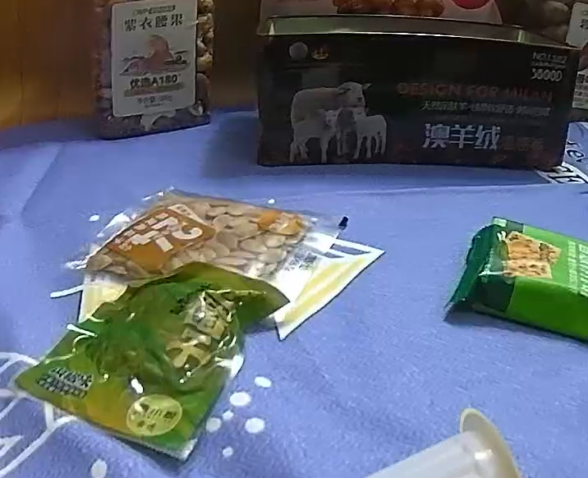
Checking the surface at (153, 130) against the surface at (42, 323), the farther from the camera turns out to be the surface at (153, 130).
The photo places the surface at (359, 31) at a depth of 0.367 m.
In camera coordinates, the surface at (112, 88) has a depth of 0.451 m.
Along the camera's viewing axis, the surface at (113, 305) is 0.240 m out.
The camera's distance to the surface at (34, 280) comes out to 0.266 m.
The depth of the surface at (78, 472) is 0.172 m.
